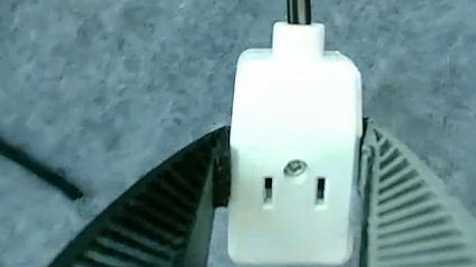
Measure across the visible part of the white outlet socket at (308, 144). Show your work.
True size ≈ 3.0 cm
Edges: (231, 142), (357, 146)
Size in the image = √((357 − 231)² + (146 − 142)²) = 126 px
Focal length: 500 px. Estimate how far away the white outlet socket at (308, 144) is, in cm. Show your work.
Distance from the camera = focal length × true size / size in the image = 500 × 3.0 / 126 = 11.9 cm
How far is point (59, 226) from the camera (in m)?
0.183
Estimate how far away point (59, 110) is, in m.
0.170
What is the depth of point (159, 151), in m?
0.171
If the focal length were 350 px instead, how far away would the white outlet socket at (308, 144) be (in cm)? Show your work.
Distance from the camera = focal length × true size / size in the image = 350 × 3.0 / 126 = 8.3 cm
